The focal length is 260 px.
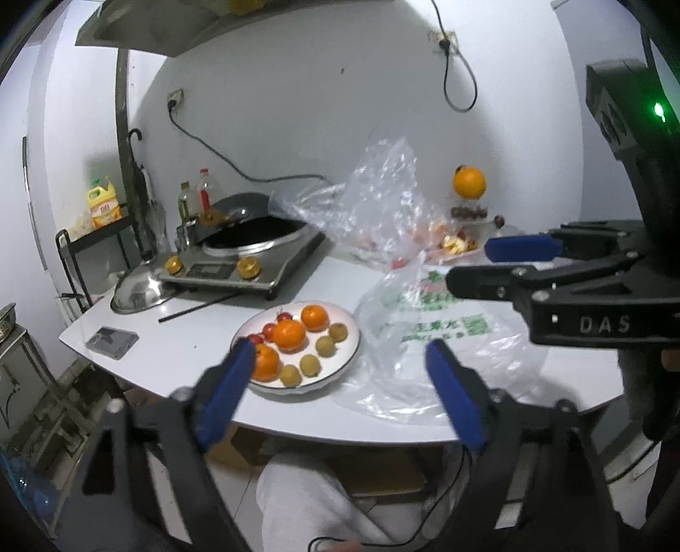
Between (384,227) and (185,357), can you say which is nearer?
(185,357)

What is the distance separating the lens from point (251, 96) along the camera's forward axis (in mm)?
701

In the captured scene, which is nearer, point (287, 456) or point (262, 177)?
point (287, 456)

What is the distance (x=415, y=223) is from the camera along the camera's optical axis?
20.86 inches

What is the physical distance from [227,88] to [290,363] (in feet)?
3.043

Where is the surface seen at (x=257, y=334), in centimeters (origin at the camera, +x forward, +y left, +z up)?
(35.2, 11.5, -8.5)

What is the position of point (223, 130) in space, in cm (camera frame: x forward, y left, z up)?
(76.6, 41.2, 51.7)

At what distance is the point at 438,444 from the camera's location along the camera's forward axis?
205 millimetres

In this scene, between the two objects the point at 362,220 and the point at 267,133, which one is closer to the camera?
the point at 362,220

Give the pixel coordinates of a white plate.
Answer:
(346, 359)

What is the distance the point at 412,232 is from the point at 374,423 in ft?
1.293

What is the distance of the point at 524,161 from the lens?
2.087 ft

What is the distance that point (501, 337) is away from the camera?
0.318 m

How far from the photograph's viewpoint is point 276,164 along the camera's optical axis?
31.45 inches

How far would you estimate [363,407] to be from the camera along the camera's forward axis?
0.255 metres

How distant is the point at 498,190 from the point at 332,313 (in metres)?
0.696

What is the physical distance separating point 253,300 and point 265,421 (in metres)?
0.287

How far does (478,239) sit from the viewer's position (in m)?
0.510
